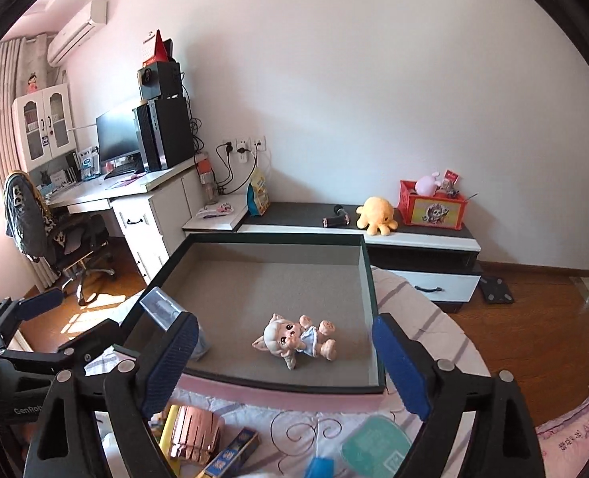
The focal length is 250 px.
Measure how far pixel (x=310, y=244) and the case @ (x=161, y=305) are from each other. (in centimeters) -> 22.4 centimetres.
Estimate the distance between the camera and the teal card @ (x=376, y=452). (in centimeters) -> 12.6 centimetres.
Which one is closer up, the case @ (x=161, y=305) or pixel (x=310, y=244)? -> The case @ (x=161, y=305).
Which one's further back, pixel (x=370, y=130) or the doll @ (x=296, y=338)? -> Pixel (x=370, y=130).
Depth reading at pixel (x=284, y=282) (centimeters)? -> 35.2 centimetres.
